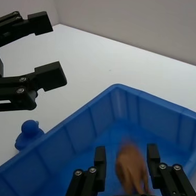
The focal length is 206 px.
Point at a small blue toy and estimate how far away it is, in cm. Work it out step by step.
Pixel: (28, 133)
Edges: (15, 142), (38, 124)
Size in the image = √((38 - 15)² + (142 - 124)²) = 29 px
Real size ≈ 4.7 cm
Distance from the camera = focal length × real size / size in the image = 206 × 4.7 / 29 = 33.4 cm
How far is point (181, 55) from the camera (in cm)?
51.8
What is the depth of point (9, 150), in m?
0.350
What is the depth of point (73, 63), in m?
0.566
